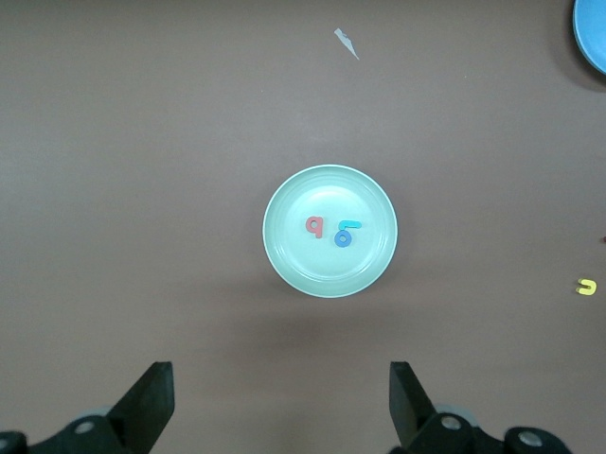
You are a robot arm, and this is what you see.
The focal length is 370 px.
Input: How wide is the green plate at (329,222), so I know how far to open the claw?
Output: I'd say 19.6 cm.
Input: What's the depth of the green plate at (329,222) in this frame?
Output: Depth: 55.8 cm.
